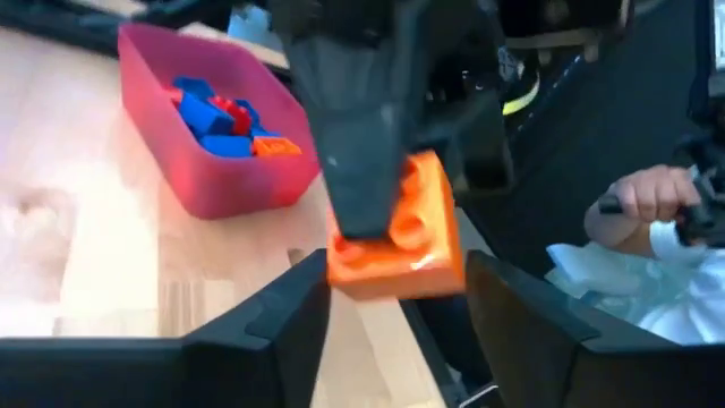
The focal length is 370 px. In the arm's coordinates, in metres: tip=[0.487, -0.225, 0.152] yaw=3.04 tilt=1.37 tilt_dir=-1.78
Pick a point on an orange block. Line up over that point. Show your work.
Orange block: pixel (403, 266)
Going straight down, the gripper lands at: (399, 272)
Error right in the picture ≈ -0.009 m
Error up in the picture ≈ -0.017 m
Picture right, in the arm's axes = (cos(yaw), sin(yaw)) = (cos(3.04), sin(3.04)) = (-0.995, 0.101)
Picture up, in the arm's axes = (-sin(yaw), cos(yaw)) = (-0.101, -0.995)
Move = error right × picture right + error up × picture up = -0.009 × (-0.995, 0.101) + (-0.017) × (-0.101, -0.995) = (0.011, 0.016) m
Target = tip + move = (0.487, -0.225) + (0.011, 0.016) = (0.498, -0.209) m
Distance to move = √(0.011² + 0.016²) = 0.019 m
Lined up before moving (within 0.02 m)? 0.019 < 0.02, so yes
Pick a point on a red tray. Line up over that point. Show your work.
Red tray: pixel (224, 187)
Going straight down, the gripper lands at: (399, 272)
Error right in the picture ≈ -0.074 m
Error up in the picture ≈ 0.155 m
Picture right, in the arm's axes = (cos(yaw), sin(yaw)) = (cos(3.04), sin(3.04)) = (-0.995, 0.101)
Picture up, in the arm's axes = (-sin(yaw), cos(yaw)) = (-0.101, -0.995)
Move = error right × picture right + error up × picture up = -0.074 × (-0.995, 0.101) + 0.155 × (-0.101, -0.995) = (0.058, -0.162) m
Target = tip + move = (0.487, -0.225) + (0.058, -0.162) = (0.545, -0.387) m
Distance to move = √(0.058² + (-0.162)²) = 0.172 m
Lined up before moving (within 0.02 m)? 0.172 ≥ 0.02, so no
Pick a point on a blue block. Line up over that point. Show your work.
Blue block: pixel (228, 146)
Going straight down, the gripper lands at: (399, 272)
Error right in the picture ≈ -0.082 m
Error up in the picture ≈ 0.162 m
Picture right, in the arm's axes = (cos(yaw), sin(yaw)) = (cos(3.04), sin(3.04)) = (-0.995, 0.101)
Picture up, in the arm's axes = (-sin(yaw), cos(yaw)) = (-0.101, -0.995)
Move = error right × picture right + error up × picture up = -0.082 × (-0.995, 0.101) + 0.162 × (-0.101, -0.995) = (0.065, -0.169) m
Target = tip + move = (0.487, -0.225) + (0.065, -0.169) = (0.552, -0.394) m
Distance to move = √(0.065² + (-0.169)²) = 0.181 m
Lined up before moving (within 0.02 m)? 0.181 ≥ 0.02, so no
